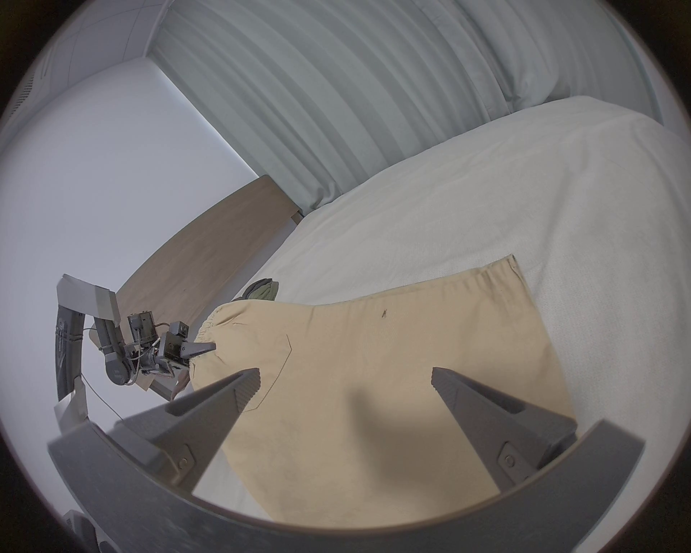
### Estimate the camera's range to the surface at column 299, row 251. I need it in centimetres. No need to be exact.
71 cm

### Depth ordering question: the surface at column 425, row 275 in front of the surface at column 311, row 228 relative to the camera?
yes

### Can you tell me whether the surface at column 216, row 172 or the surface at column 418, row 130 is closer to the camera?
the surface at column 418, row 130

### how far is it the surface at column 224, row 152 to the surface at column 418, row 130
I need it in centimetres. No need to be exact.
134 cm

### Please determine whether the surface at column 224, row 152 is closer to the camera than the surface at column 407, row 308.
no

